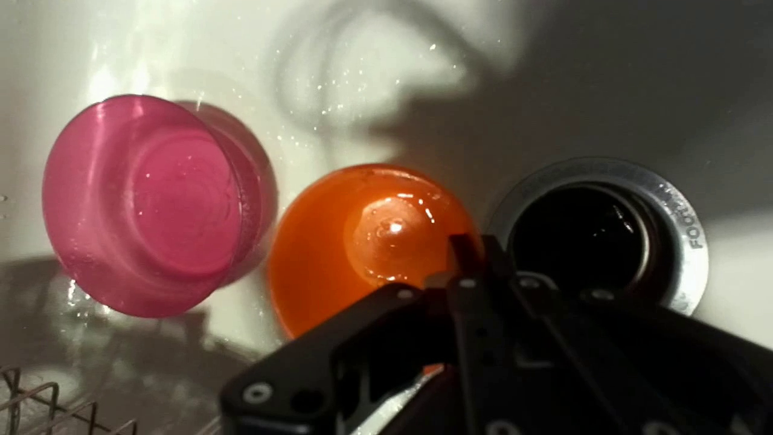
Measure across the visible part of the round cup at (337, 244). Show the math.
Physical size ≈ 8.0 cm
Opposite edges: (268, 272), (455, 198)
Size in pixels = √((455 - 268)² + (272 - 198)²) = 201 px
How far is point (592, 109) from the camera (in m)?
0.233
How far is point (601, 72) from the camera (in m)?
0.229
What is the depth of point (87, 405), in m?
0.293
